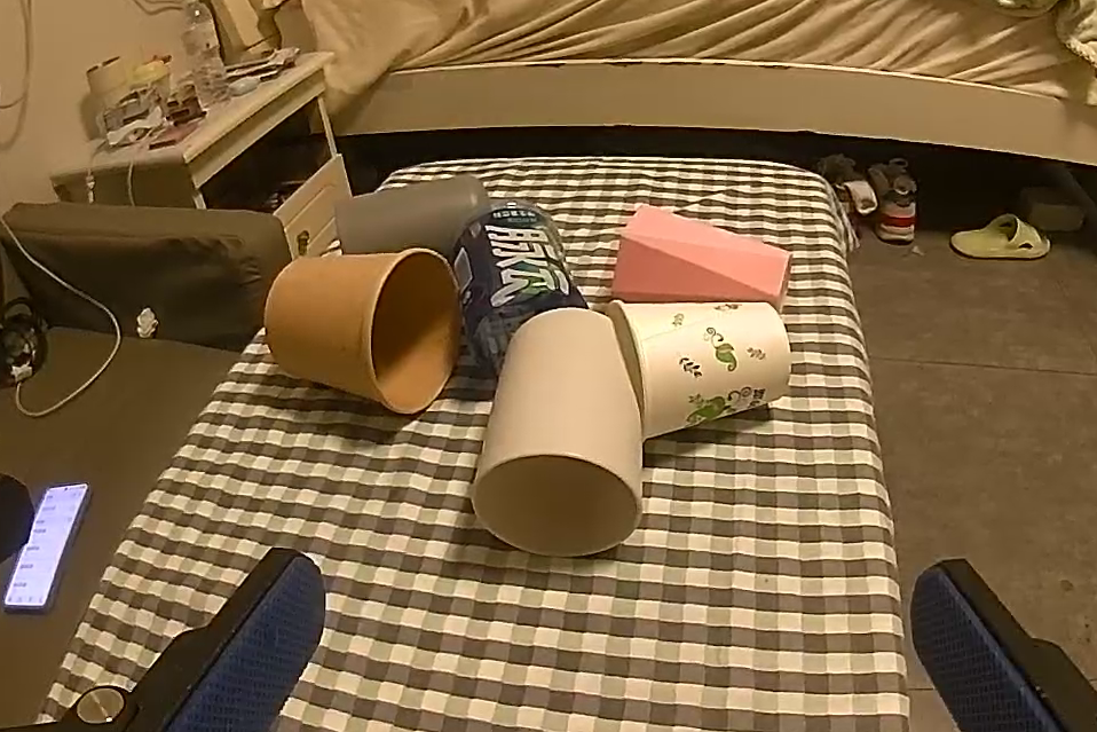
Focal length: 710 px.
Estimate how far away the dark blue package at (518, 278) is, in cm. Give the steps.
Real size ≈ 6.1 cm
Opposite edges: (461, 302), (564, 260)
Size in the image = √((564 - 461)² + (302 - 260)²) = 111 px
Distance = focal length · real size / size in the image = 710 · 6.1 / 111 = 39.0 cm
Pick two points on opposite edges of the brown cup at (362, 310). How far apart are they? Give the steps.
Real size ≈ 7.6 cm
Opposite edges: (362, 254), (362, 400)
Size in the image = 400 - 254 = 146 px
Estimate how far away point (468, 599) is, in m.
0.292
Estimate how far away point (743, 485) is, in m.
0.333
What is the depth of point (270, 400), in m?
0.394
